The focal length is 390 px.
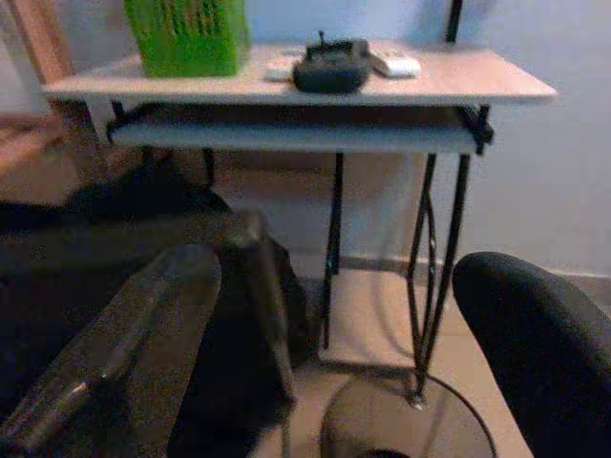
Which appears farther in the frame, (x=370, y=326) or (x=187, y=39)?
(x=370, y=326)

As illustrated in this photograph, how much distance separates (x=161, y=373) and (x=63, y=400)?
1.8cm

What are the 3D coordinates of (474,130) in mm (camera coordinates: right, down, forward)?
(224, -134, 524)

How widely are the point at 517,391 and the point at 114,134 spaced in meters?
0.61

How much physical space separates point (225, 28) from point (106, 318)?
53.2 centimetres

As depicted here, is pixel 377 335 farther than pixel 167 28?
Yes

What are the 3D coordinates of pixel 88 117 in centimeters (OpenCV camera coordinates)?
(-32.3, -16.3, 56.6)

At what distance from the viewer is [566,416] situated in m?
0.06

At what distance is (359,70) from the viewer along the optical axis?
44.4 cm

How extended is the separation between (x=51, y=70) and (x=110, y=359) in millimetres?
616

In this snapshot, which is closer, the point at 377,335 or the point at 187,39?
the point at 187,39

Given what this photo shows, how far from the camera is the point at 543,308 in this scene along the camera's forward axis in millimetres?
69

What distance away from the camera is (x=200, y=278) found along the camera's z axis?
0.283 ft

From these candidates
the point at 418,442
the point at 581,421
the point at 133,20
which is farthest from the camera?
the point at 418,442

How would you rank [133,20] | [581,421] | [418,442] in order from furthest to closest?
[418,442], [133,20], [581,421]

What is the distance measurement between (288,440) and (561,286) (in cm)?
83.7

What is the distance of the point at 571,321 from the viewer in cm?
6.4

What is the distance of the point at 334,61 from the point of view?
45.8 cm

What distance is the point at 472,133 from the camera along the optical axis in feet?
1.72

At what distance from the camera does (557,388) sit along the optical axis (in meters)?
0.07

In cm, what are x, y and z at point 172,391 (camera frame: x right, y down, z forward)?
(-2.7, 3.2, 7.6)

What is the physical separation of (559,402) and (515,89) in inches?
19.34

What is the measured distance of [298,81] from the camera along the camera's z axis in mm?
461
